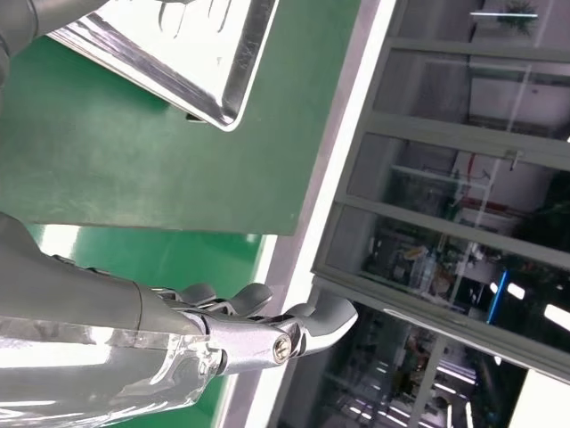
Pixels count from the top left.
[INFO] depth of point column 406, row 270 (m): 2.61
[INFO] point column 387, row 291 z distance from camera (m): 2.58
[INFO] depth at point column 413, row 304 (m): 2.49
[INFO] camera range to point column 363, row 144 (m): 2.72
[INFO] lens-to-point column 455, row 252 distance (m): 2.50
